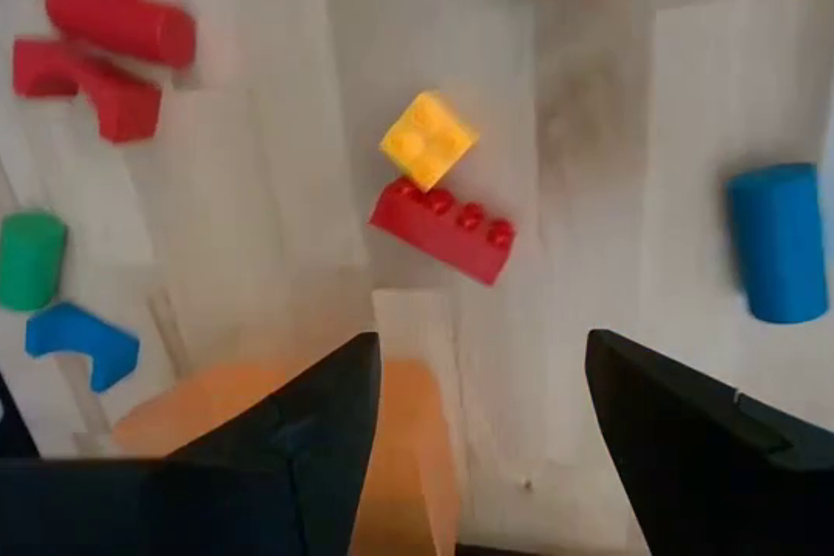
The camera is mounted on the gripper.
Find the gripper displacement, left-right and up-down in the camera view, that aligns it with the yellow block near 428,139. (Unit: centimeters)
left 1.3; up 3.5

The blue cylinder — how far ahead of the fingertips along the approach axis (centimeters)?
9.6

Tell the distance of the fingers tips to the green block near 34,230. (Unit: centimeters)
33.0

